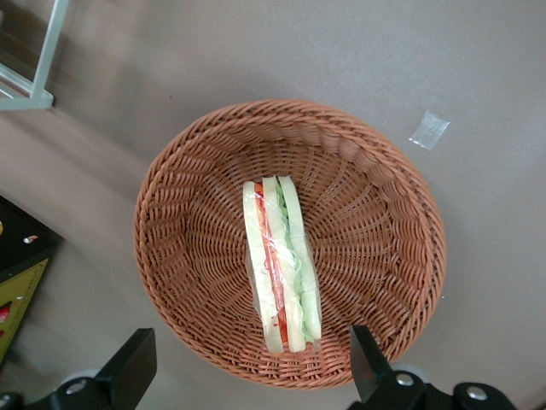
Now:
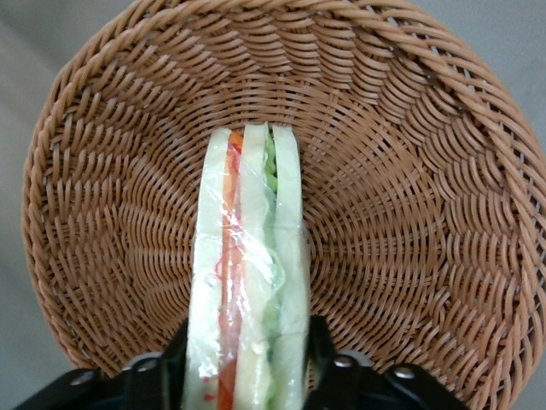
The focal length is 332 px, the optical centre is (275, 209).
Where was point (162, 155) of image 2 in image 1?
[210, 198]
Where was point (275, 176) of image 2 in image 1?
[285, 207]
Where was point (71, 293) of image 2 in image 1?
[168, 292]
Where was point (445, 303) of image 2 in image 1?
[397, 262]
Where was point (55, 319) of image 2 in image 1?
[163, 309]
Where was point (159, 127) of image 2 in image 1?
[205, 181]
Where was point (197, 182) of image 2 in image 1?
[236, 213]
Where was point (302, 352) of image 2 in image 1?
[315, 298]
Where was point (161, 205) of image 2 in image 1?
[214, 229]
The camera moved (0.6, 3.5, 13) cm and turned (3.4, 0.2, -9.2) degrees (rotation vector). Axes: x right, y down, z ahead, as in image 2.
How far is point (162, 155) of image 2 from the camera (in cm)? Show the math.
Same point in image 1: (210, 198)
Lens distortion: small
With the camera's turn undone = (210, 198) rotated by (-3.4, -0.2, 9.2) degrees = (210, 207)
Disparity in y = 207 − 155 = 52 px
Pixels from centre = 207 − 209 = -2 px
Depth = (focal length × move down − pixels from centre × move ahead) ÷ disparity = (332 × 3.5 − (-2) × 13) ÷ 52 = (1162 − (-26)) ÷ 52 = 1188 ÷ 52 = 22.8 cm
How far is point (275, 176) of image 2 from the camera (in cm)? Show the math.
Same point in image 1: (285, 207)
Lens distortion: small
With the camera's turn undone = (285, 207) rotated by (-3.4, -0.2, 9.2) degrees = (282, 228)
Disparity in y = 228 − 176 = 52 px
Pixels from centre = 228 − 209 = 19 px
Depth = (focal length × move down − pixels from centre × move ahead) ÷ disparity = (332 × 3.5 − 19 × 13) ÷ 52 = (1162 − 247) ÷ 52 = 915 ÷ 52 = 17.6 cm
